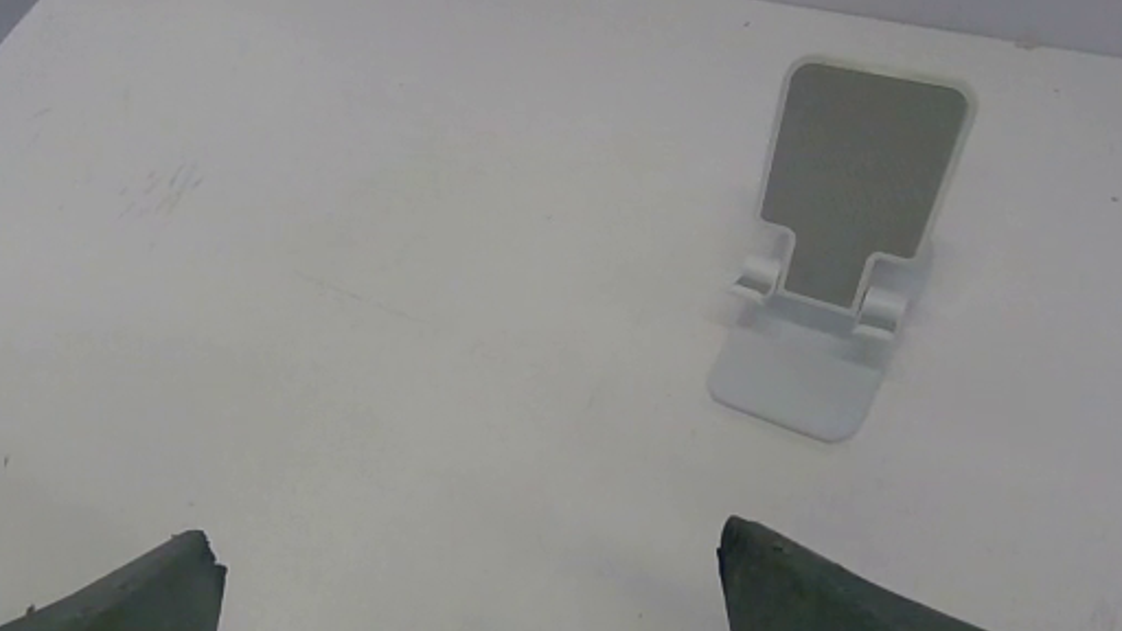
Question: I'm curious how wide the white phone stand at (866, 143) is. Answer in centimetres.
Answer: Approx. 7.4 centimetres

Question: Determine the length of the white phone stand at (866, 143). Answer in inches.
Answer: Approx. 5.6 inches

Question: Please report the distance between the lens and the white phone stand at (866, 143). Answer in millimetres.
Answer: Approx. 304 millimetres

